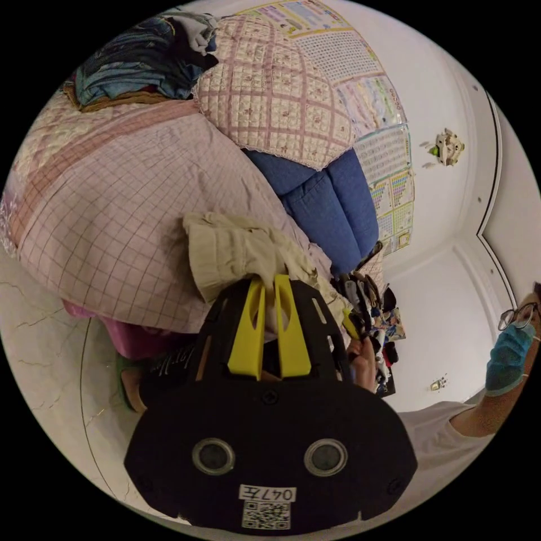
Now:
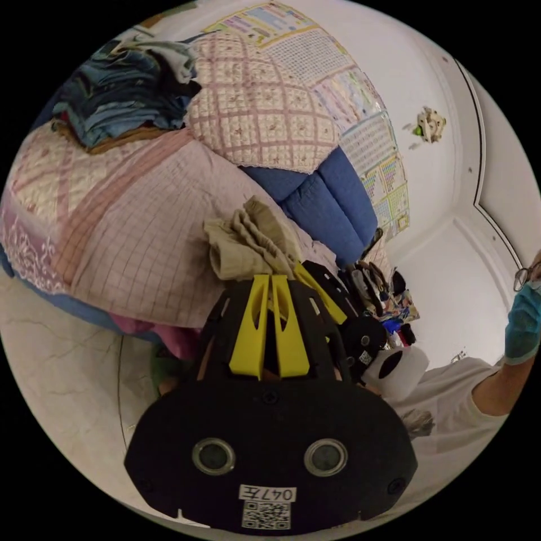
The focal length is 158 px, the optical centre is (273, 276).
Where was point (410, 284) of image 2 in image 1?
[400, 303]
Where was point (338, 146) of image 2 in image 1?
[352, 149]
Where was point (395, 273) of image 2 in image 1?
[387, 290]
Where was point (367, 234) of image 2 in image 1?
[366, 245]
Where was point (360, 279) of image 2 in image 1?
[353, 290]
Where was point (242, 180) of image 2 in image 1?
[243, 164]
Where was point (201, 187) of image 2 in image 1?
[190, 159]
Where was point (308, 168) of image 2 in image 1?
[317, 164]
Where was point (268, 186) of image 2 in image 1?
[271, 176]
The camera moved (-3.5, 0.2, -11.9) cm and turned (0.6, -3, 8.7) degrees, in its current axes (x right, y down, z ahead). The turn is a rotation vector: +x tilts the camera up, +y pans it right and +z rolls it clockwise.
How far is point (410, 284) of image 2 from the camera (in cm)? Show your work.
Match in image 1: (400, 303)
Lens distortion: too large to triangulate
Depth ~ 334.6 cm
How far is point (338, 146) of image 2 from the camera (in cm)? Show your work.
Match in image 1: (352, 149)
Lens distortion: too large to triangulate
Depth ~ 120.4 cm
